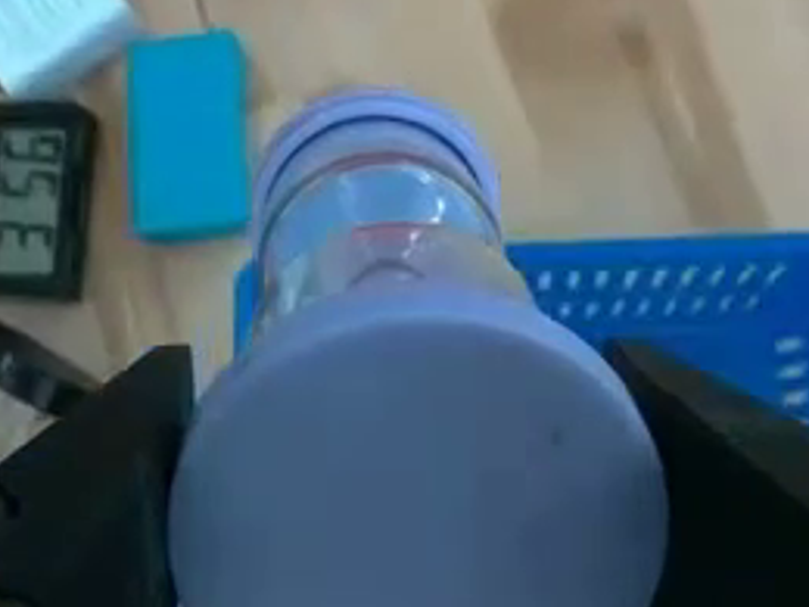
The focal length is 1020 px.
Question: Estimate depth: the teal block.
Answer: 31.3 centimetres

Question: Am I right that the teal block is wider than 7 centimetres? True or false?
Answer: False

Question: Could you tell me how long the teal block is in the real world?
Answer: 6.6 centimetres

Question: distance from camera to the lavender-capped sand timer?
Answer: 8.7 centimetres

Question: Give the 3D distance separating the lavender-capped sand timer at (409, 406) and the blue tray at (791, 347).
Answer: 21.4 centimetres

Question: Please report the distance between the lens and the blue tray.
Answer: 26.6 centimetres

